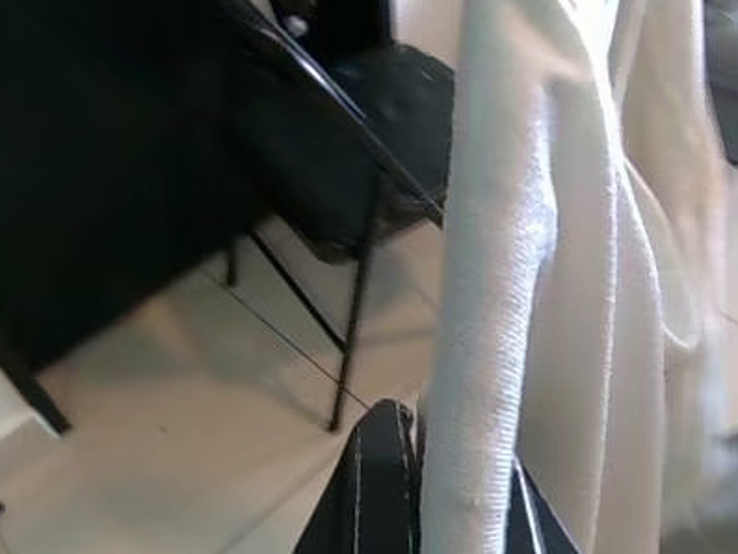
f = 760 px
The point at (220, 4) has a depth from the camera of 0.871 meters.
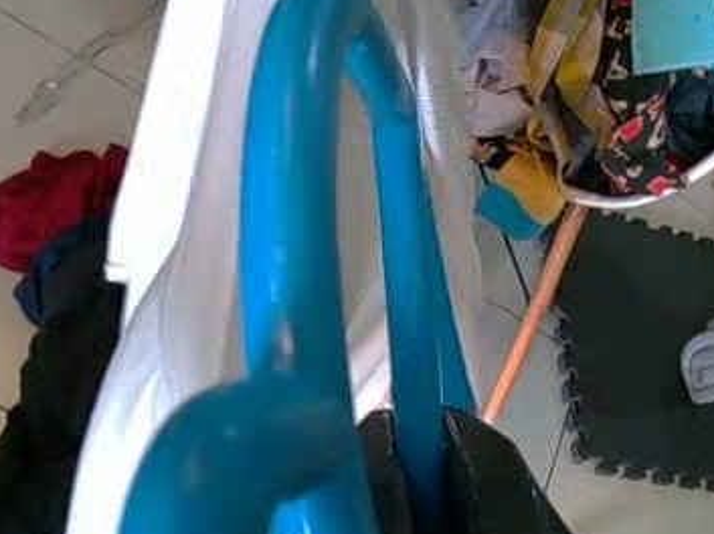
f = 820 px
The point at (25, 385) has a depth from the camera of 0.939 meters.
